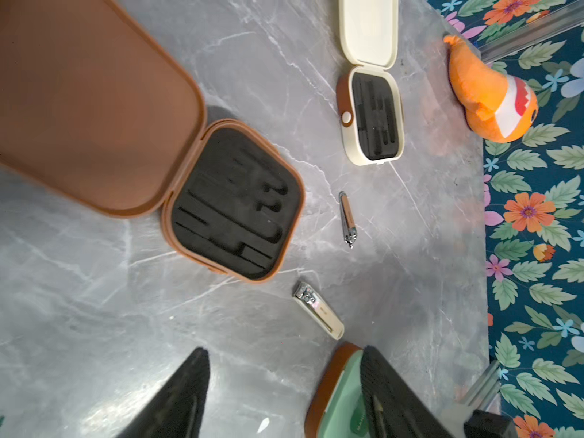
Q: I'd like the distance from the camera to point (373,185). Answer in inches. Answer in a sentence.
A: It's roughly 13.0 inches from the lens.
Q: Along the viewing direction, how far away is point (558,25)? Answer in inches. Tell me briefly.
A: Estimated at 19.8 inches.
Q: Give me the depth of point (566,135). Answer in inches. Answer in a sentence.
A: The depth is 20.3 inches.
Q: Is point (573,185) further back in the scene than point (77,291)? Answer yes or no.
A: Yes.
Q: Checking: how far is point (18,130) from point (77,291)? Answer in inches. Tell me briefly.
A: Roughly 3.5 inches.
